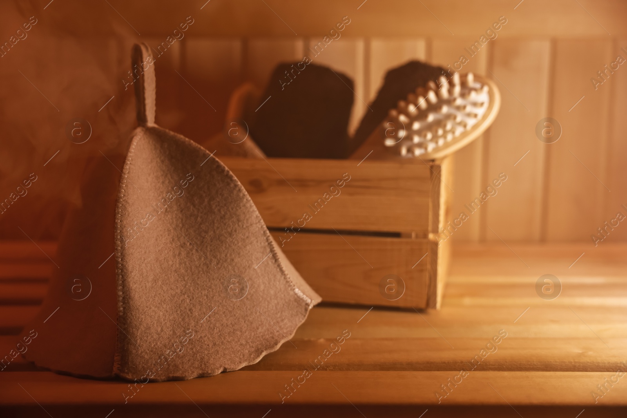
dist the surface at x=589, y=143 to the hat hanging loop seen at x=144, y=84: 73.1 cm.
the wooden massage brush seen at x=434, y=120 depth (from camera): 73.3 cm.
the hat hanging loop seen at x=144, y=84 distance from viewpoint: 62.1 cm.
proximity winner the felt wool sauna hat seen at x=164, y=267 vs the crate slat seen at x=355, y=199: The felt wool sauna hat.
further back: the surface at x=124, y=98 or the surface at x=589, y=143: The surface at x=589, y=143.
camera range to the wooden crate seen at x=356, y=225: 75.3 cm.
